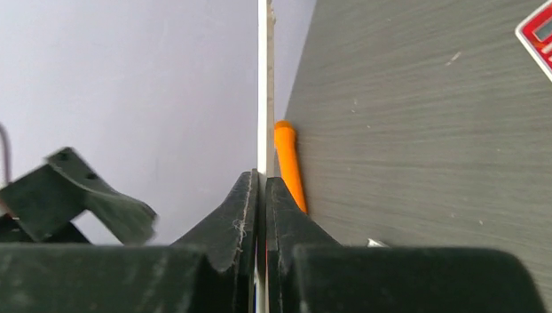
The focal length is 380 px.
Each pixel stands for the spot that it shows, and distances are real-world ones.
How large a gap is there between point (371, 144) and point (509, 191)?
226 mm

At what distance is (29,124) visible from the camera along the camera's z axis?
70.1cm

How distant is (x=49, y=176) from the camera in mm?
281

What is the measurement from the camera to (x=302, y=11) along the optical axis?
3.165ft

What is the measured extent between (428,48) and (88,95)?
2.043ft

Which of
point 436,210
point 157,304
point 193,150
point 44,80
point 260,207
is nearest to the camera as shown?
point 157,304

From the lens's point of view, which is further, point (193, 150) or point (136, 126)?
point (193, 150)

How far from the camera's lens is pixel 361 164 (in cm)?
59.3

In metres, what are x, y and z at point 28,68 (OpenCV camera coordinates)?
(-0.461, -0.163, 0.695)

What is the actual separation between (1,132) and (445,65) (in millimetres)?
749

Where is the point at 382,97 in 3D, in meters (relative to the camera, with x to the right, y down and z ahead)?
(0.164, -0.092, 0.596)

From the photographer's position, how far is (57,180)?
11.06 inches

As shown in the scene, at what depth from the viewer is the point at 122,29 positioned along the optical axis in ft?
2.522

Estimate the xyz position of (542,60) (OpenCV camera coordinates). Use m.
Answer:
(0.262, -0.094, 0.375)

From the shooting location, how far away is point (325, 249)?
0.119 ft

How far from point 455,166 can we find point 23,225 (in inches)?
16.81

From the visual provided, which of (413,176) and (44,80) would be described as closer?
(413,176)

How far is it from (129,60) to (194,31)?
0.159 m

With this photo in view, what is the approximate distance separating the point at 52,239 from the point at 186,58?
0.628 m

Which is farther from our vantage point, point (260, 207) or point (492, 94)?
point (492, 94)

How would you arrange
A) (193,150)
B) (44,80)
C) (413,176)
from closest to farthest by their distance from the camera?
(413,176) < (44,80) < (193,150)

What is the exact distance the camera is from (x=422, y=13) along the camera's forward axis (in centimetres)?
56.7

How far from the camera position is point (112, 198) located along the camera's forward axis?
0.254m
